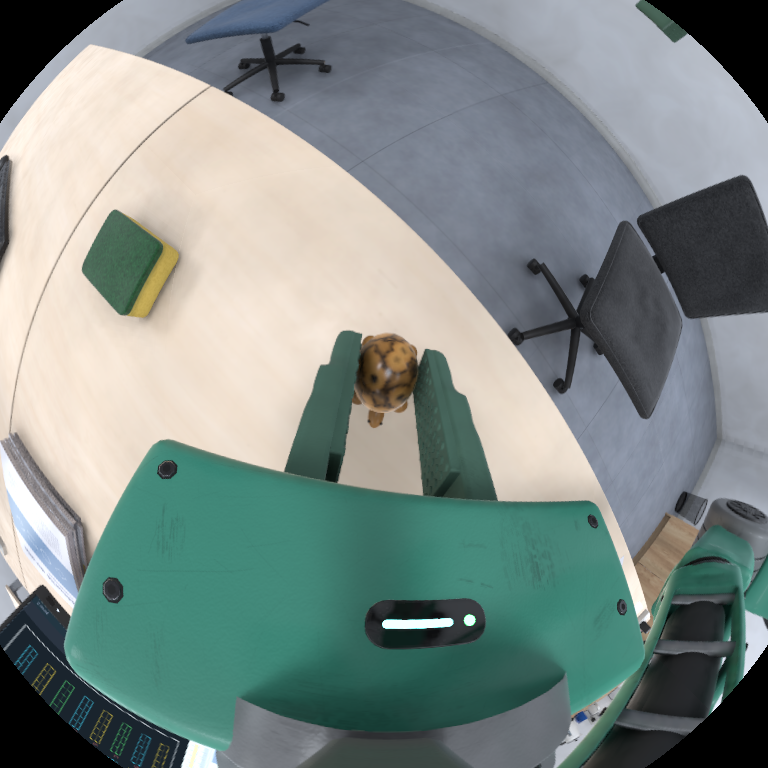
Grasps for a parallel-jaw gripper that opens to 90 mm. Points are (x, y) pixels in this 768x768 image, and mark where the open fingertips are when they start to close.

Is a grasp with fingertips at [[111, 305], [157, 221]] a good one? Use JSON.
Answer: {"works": true}

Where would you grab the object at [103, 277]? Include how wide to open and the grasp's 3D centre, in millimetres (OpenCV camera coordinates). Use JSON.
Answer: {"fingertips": [[133, 323], [161, 226]], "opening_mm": 86, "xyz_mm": [-201, -93, 162]}

